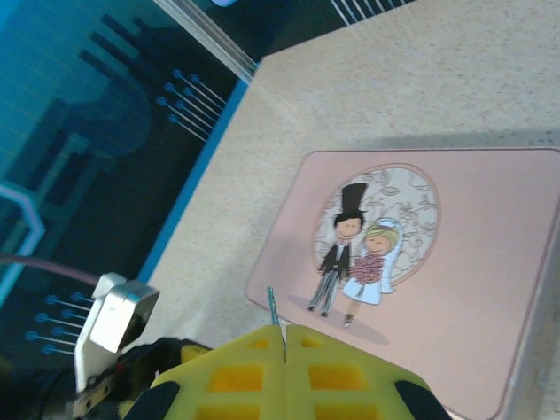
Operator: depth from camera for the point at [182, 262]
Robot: about 64.7 centimeters
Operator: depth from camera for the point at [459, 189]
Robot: about 25.0 centimeters
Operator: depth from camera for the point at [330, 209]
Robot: about 32.8 centimeters
